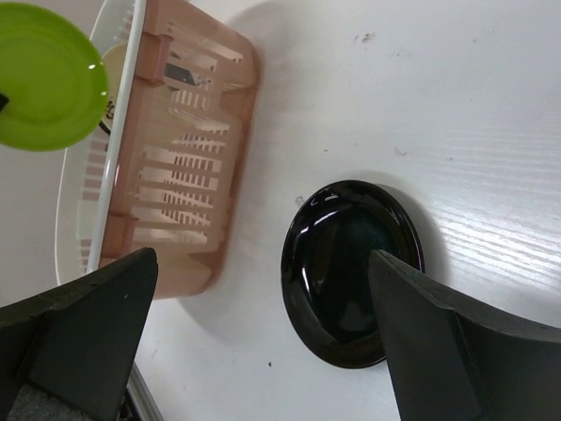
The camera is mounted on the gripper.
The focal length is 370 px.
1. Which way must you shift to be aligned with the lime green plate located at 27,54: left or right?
Left
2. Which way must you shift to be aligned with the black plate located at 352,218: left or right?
Right
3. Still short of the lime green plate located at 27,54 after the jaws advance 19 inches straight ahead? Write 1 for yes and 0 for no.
0
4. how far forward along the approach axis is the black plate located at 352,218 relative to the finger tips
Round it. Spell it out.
Four inches
